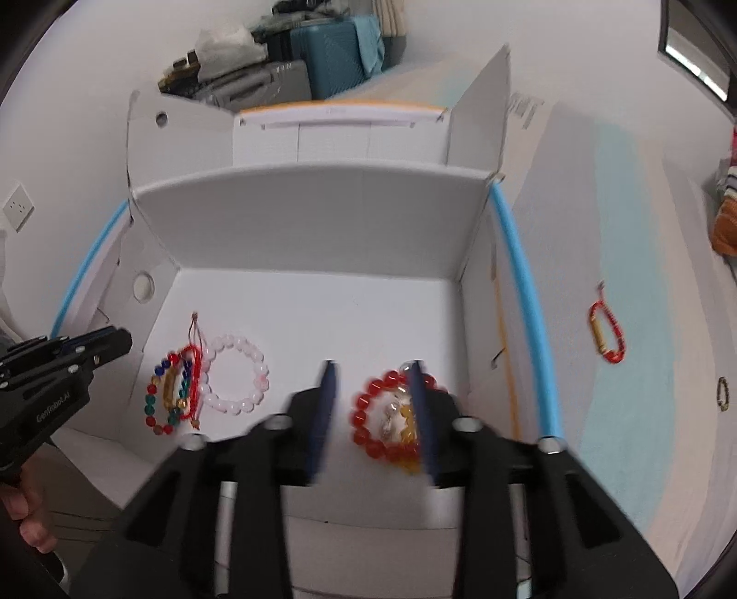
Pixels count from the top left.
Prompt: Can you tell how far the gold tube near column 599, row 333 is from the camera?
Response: 22.9 centimetres

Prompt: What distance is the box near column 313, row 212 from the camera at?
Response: 21.9 centimetres

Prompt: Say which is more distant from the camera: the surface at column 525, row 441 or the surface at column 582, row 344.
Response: the surface at column 582, row 344

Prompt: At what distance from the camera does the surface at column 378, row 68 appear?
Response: 79.6 centimetres

